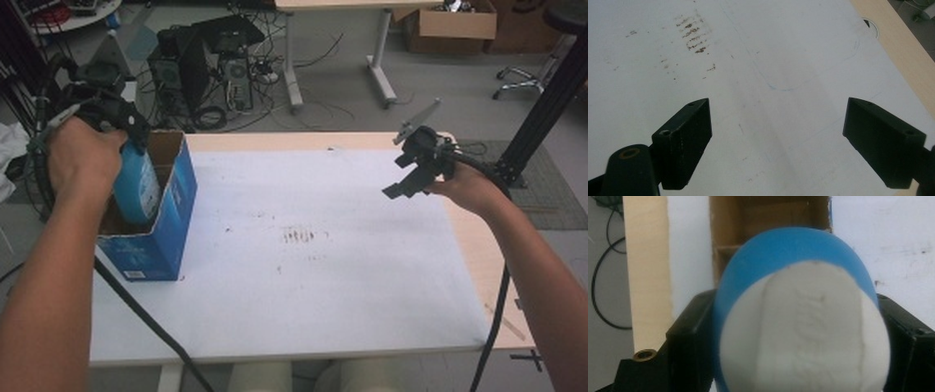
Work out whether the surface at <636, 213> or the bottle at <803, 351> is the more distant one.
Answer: surface at <636, 213>
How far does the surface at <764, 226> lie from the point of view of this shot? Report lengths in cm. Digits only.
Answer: 37
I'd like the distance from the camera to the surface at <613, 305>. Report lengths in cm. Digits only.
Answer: 112
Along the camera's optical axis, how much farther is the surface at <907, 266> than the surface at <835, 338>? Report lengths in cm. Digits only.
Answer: 28
